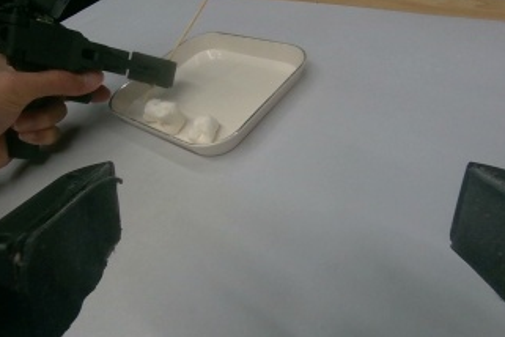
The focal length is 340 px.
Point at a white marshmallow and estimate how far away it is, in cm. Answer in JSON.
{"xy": [202, 133], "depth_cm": 27.1}
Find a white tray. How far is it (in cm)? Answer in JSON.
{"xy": [236, 71], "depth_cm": 34.6}
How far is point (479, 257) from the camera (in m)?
0.08
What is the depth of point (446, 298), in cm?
16.6
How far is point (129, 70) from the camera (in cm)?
28.5
